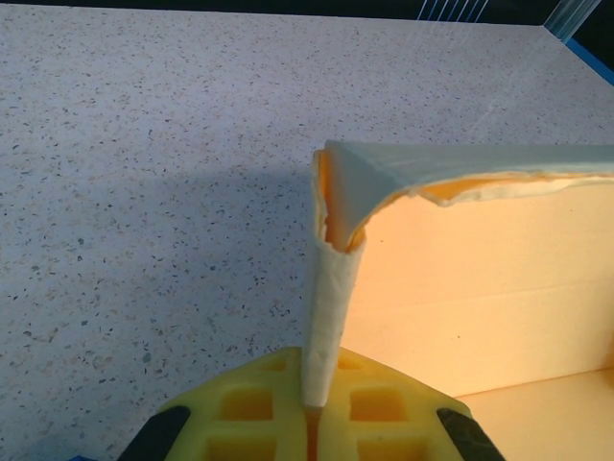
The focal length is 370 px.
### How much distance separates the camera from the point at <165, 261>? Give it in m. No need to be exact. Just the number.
0.23

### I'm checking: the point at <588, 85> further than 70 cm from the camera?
Nope

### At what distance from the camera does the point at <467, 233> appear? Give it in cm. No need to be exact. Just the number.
13

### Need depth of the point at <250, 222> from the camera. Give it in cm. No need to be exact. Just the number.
26

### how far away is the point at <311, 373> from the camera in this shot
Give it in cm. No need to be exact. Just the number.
7

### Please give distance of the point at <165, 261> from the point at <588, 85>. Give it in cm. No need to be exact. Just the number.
59

